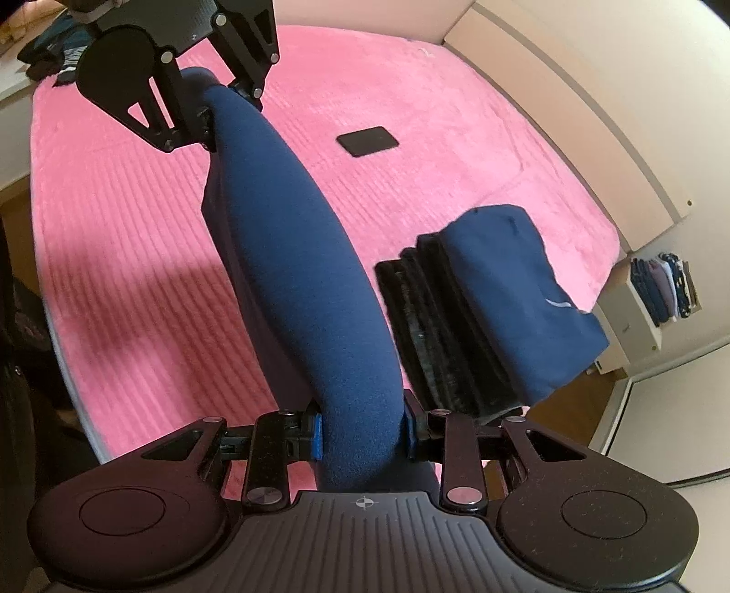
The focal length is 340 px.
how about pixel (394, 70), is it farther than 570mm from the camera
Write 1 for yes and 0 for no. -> 1
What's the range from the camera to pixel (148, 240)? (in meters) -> approx. 0.465m
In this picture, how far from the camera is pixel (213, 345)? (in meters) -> approx. 0.455m
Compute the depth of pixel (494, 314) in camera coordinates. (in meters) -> approx. 0.449m
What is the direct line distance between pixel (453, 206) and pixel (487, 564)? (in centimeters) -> approx. 84.1cm
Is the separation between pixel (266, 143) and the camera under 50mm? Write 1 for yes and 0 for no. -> 0
